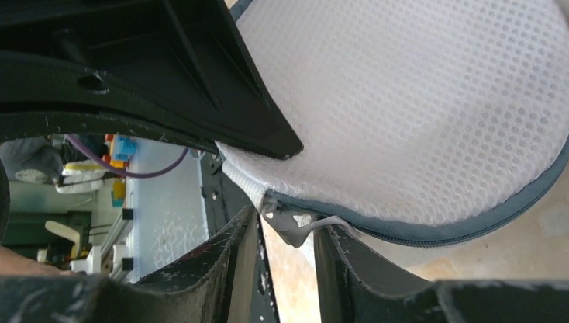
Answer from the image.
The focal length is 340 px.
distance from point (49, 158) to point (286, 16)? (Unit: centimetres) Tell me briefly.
The direct distance between point (49, 158) and point (286, 16) works out to 290.8 cm.
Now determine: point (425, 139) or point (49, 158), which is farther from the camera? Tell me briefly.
Between point (425, 139) and point (49, 158), the one lying at greater depth is point (49, 158).
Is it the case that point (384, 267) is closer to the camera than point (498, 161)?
Yes
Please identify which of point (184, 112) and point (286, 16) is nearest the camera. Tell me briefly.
Of point (184, 112) and point (286, 16), the lower depth value goes to point (184, 112).
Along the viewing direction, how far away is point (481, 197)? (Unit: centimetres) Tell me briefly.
Point (481, 197) has a depth from the camera of 12.0 cm.
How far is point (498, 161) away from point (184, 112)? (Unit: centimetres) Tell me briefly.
Point (184, 112) lies at a distance from point (498, 161) of about 12.0 cm.
